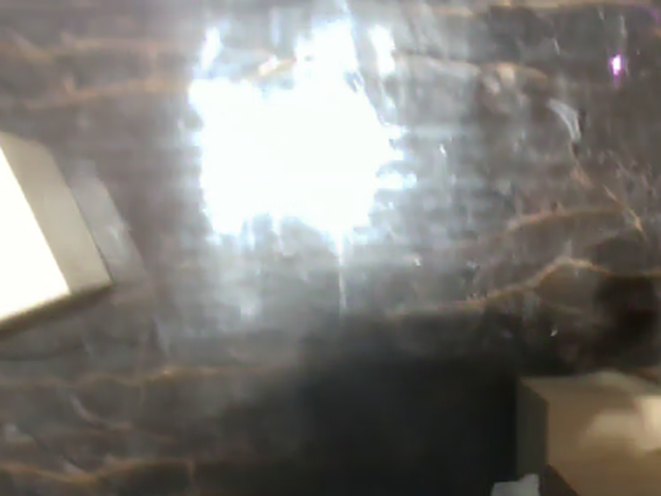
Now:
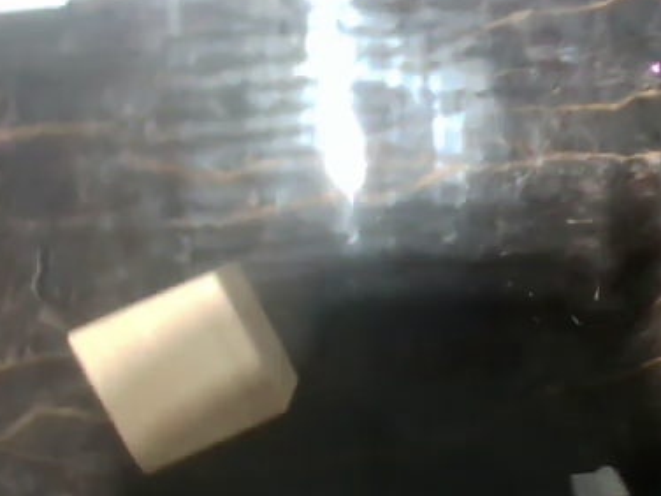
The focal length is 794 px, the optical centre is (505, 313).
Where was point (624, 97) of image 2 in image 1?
[479, 3]
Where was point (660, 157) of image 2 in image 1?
[514, 71]
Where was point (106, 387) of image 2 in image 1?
out of view
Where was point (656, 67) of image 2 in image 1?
out of view
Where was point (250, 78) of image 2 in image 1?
out of view
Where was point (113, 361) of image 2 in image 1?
out of view
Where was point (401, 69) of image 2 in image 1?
out of view
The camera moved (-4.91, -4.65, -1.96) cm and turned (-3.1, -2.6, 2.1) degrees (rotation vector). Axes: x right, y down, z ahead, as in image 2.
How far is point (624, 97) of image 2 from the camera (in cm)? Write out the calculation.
Same point in image 1: (479, 3)
Lens distortion: small
Without the rotation = (479, 3) rotated by (3.1, 2.6, -2.1) degrees = (502, -47)
Disparity in y = -47 - 97 = -144 px
Pixels from centre = -47 - 313 = -360 px
Depth = (focal length * move down - pixels from centre * move ahead) / disparity = (794 * (-4.65) - (-360) * (-1.96)) / (-144) = (-3692.1 - 705.6) / (-144) = -4397.7 / (-144) = 30.5 cm
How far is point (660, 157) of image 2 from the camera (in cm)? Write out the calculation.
Same point in image 1: (514, 71)
Lens distortion: small
Without the rotation = (514, 71) rotated by (3.1, 2.6, -2.1) degrees = (541, 22)
Disparity in y = 22 - 157 = -135 px
Pixels from centre = 22 - 313 = -291 px
Depth = (focal length * move down - pixels from centre * move ahead) / disparity = (794 * (-4.65) - (-291) * (-1.96)) / (-135) = (-3692.1 - 570.36) / (-135) = -4262.46 / (-135) = 31.6 cm
